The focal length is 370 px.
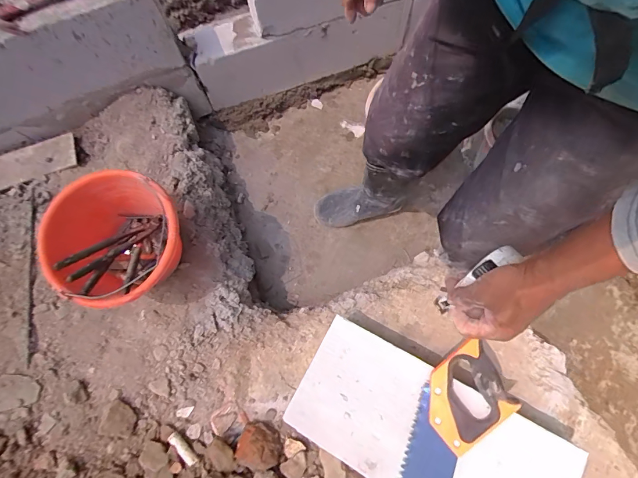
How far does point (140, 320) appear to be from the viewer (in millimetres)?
740

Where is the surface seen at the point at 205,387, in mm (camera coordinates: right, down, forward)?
(-221, 288, 713)

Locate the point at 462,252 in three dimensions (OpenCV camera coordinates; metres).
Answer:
(0.201, 0.019, 0.525)

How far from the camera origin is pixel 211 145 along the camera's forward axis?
105.0 centimetres

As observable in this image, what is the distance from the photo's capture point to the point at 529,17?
362 millimetres

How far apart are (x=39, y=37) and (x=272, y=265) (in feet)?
2.227

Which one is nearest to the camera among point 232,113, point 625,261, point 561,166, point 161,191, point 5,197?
point 625,261

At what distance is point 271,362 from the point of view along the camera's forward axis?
0.726m

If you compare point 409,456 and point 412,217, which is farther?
point 412,217

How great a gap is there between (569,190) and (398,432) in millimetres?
417

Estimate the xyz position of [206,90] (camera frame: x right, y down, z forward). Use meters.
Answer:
(-0.296, -0.390, 0.965)

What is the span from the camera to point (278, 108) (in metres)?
1.095

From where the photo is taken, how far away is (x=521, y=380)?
0.658 m

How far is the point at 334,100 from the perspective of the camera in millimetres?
1122

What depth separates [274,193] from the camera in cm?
104.3

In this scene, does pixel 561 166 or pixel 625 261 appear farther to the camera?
pixel 561 166

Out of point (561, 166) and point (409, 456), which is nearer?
point (561, 166)

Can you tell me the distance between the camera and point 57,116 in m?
0.834

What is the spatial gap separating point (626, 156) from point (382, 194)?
527mm

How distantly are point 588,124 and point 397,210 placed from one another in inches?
26.55

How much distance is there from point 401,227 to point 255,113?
0.535 meters

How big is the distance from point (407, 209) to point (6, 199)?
0.964 m

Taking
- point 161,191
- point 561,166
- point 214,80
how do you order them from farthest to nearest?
point 214,80 → point 161,191 → point 561,166
